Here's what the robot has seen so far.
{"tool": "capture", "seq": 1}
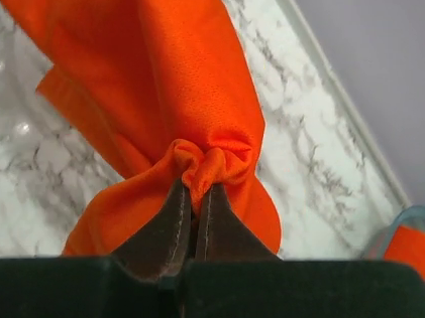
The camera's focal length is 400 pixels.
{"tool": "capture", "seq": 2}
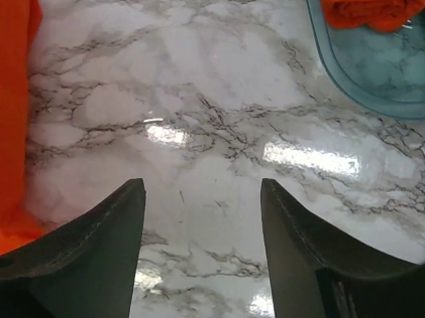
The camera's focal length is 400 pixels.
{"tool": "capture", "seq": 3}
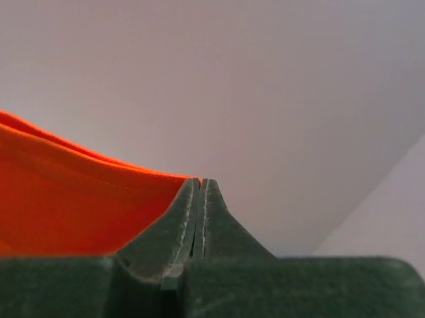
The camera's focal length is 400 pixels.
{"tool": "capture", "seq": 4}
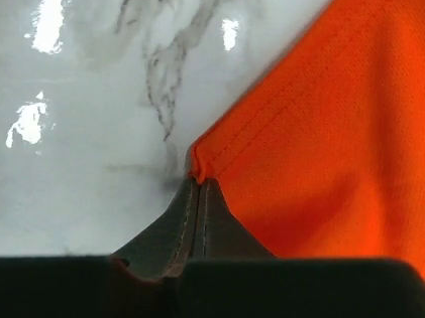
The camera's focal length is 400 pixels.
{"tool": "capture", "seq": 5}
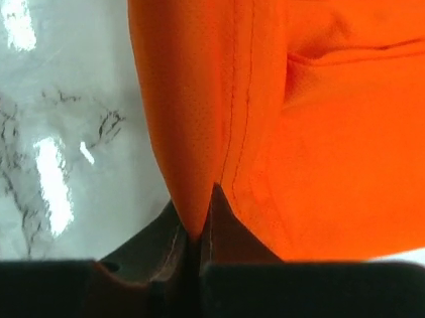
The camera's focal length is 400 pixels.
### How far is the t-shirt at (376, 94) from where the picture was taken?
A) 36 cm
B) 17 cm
B

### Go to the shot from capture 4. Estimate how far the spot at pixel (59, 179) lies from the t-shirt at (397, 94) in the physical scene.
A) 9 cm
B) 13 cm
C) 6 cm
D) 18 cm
B

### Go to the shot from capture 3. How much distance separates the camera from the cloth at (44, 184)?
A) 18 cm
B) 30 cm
A

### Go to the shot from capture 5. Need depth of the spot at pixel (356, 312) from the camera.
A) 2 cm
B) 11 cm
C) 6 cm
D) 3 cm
D

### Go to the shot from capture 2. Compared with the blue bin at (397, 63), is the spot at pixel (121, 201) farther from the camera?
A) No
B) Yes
A

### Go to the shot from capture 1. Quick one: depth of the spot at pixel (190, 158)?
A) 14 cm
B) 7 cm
A

